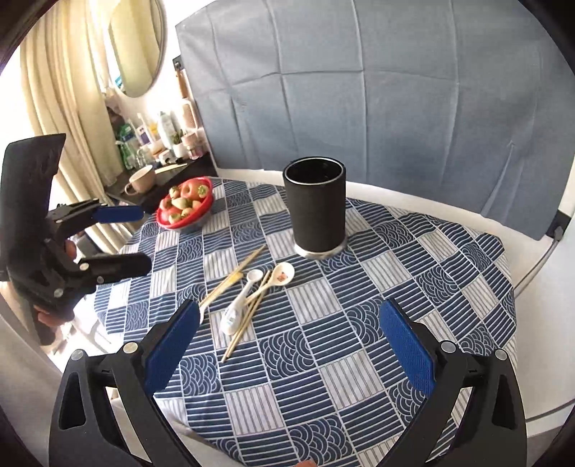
**Check if the surface at (462, 153) is closer to camera than the surface at (205, 229).**
Yes

**quick q: the surface at (159, 308) under 55 centimetres from the cam?**
Yes

**The surface at (162, 326) is how far from the camera? Use cm. Reply in plain English.**
The depth of the surface at (162, 326) is 8.1 centimetres.

